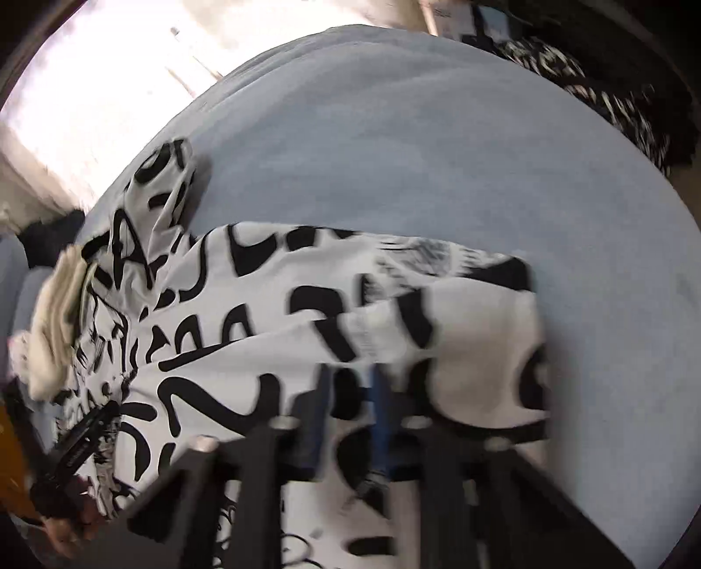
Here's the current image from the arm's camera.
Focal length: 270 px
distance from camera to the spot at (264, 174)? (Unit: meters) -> Close to 0.228 meters.
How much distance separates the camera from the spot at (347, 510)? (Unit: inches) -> It's 3.5 inches away.
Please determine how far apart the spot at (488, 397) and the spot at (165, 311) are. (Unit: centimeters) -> 24.7 centimeters or so.
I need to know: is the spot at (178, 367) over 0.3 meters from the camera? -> Nope
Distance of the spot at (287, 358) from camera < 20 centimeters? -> Yep
